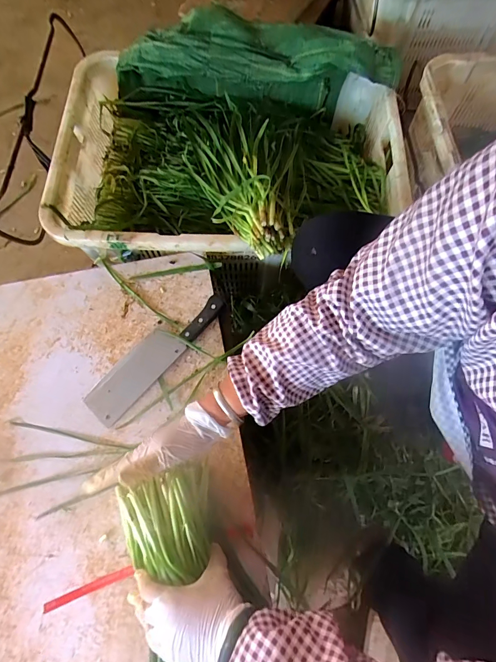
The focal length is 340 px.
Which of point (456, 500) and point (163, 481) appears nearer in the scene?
point (163, 481)

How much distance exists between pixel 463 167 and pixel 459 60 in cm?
71.0

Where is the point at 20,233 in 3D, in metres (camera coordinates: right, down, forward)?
(-0.684, -0.291, 1.009)

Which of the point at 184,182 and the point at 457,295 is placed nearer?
the point at 457,295

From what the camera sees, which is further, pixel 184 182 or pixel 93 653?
pixel 184 182

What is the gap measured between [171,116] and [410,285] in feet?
2.194

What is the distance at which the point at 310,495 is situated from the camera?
684 mm

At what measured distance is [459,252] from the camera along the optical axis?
246mm

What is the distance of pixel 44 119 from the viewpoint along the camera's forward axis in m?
1.048

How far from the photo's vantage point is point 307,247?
24.64 inches

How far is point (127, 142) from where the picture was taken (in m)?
0.718

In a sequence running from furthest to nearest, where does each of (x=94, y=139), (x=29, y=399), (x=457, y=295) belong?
(x=94, y=139)
(x=29, y=399)
(x=457, y=295)

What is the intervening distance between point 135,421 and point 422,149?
807 millimetres

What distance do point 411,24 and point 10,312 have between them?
110.8 cm

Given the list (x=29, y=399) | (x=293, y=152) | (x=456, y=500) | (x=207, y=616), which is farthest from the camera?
(x=456, y=500)

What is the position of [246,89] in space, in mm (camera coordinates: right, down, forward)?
(-5, -502, 699)

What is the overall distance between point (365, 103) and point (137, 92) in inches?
19.32

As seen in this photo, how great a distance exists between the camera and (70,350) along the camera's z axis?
0.568 meters

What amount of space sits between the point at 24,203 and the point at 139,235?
2.246 ft

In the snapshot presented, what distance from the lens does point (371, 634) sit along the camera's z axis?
67.4cm

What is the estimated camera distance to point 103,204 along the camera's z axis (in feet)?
2.208

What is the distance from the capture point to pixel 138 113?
2.454ft

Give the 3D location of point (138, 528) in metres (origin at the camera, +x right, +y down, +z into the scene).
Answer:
(-0.136, 0.244, 0.428)
